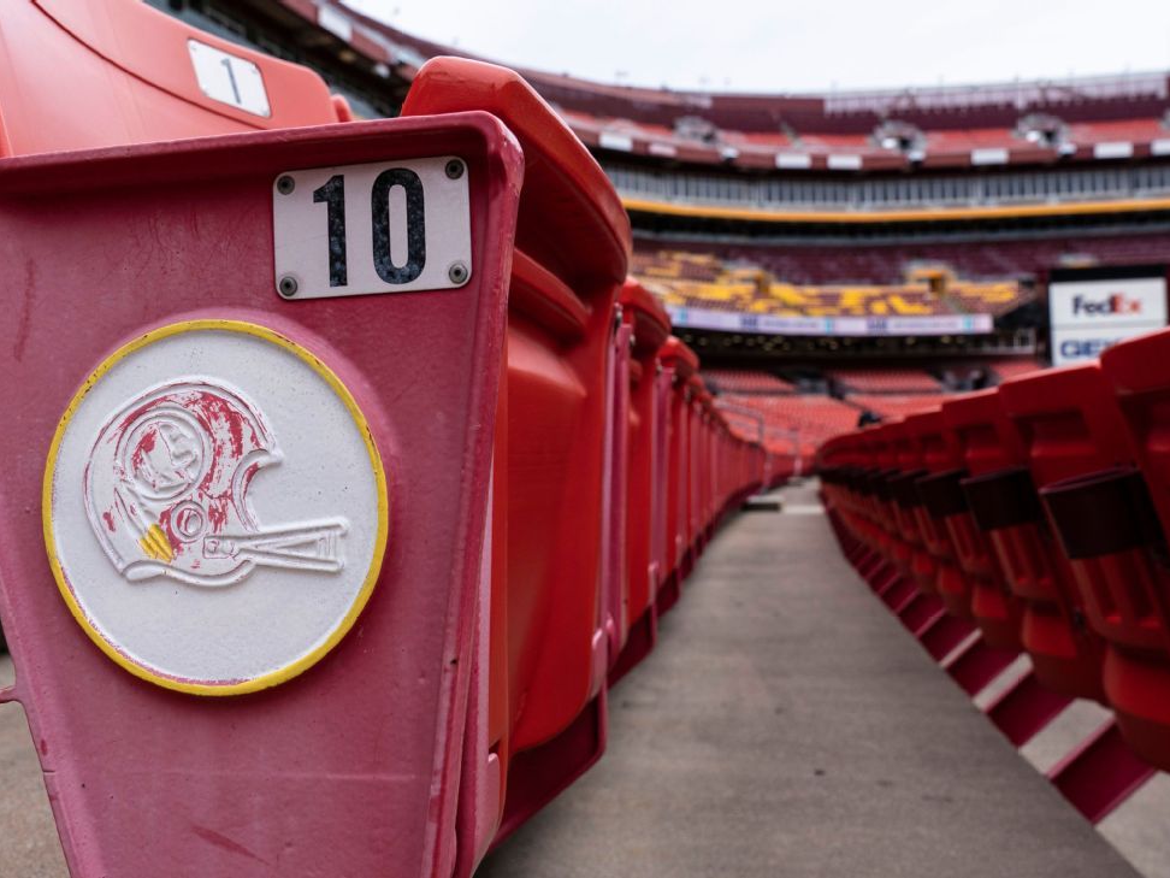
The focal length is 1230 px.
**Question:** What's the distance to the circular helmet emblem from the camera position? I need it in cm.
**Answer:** It's roughly 66.2 centimetres from the lens.

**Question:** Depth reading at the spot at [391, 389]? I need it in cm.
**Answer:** I'd say 65.1 centimetres.

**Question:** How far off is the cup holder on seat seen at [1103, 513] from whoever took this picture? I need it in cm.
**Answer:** Estimated at 93.5 centimetres.

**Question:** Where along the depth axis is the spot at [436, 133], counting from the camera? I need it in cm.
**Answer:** Around 62.3 centimetres.

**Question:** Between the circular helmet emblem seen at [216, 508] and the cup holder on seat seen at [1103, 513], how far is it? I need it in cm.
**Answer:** Around 65.6 centimetres, point to point.

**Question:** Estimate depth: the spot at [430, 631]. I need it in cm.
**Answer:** 63.9 centimetres or so.

